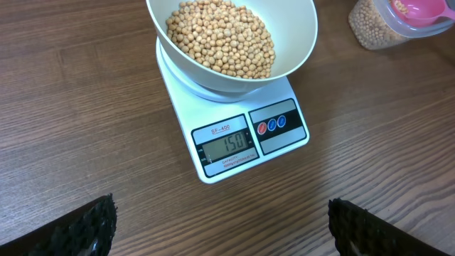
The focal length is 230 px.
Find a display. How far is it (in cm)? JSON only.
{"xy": [231, 143], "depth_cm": 26.3}
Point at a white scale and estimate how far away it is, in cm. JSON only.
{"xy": [244, 128], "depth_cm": 27.1}
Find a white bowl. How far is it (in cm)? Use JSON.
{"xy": [288, 17], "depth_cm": 26.3}
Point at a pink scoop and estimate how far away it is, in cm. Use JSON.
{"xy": [421, 18], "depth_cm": 34.6}
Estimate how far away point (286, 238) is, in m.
0.269
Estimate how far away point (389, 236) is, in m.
0.066
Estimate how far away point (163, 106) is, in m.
0.274
